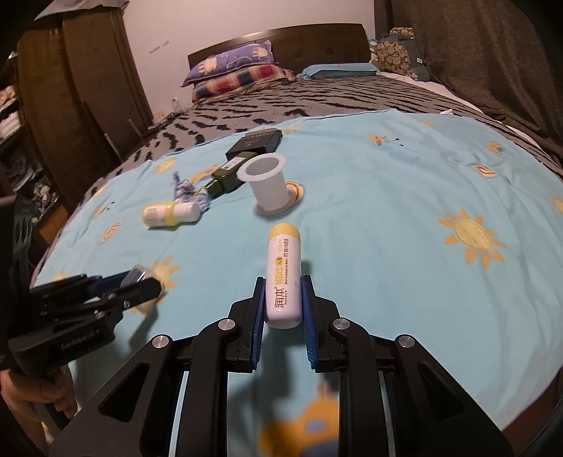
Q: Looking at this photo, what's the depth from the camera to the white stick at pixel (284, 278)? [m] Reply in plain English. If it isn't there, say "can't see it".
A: Estimated at 0.111 m.
